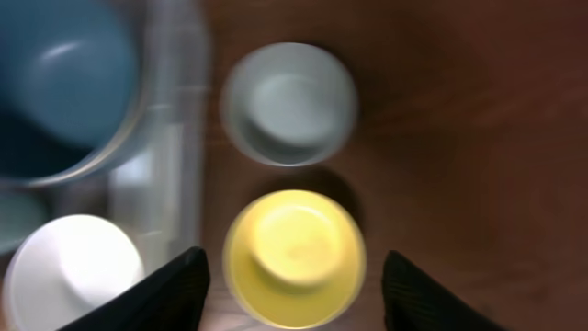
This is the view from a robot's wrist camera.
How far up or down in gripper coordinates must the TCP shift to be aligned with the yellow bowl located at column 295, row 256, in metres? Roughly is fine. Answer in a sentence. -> The TCP, moving up or down in the tool frame to center on the yellow bowl located at column 295, row 256, needs to go 0.14 m down.
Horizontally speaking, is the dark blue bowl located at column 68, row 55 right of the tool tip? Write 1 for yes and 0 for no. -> 0
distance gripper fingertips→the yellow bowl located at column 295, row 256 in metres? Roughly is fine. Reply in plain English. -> About 0.22 m from the yellow bowl located at column 295, row 256.
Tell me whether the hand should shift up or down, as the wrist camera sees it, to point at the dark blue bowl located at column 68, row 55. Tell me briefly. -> Up in the wrist-cam view.
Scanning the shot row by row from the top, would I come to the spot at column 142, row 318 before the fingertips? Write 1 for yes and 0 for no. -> 0.
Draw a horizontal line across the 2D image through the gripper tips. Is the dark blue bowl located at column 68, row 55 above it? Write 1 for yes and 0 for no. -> 1.
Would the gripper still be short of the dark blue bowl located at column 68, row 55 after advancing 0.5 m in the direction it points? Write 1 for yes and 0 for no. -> 0
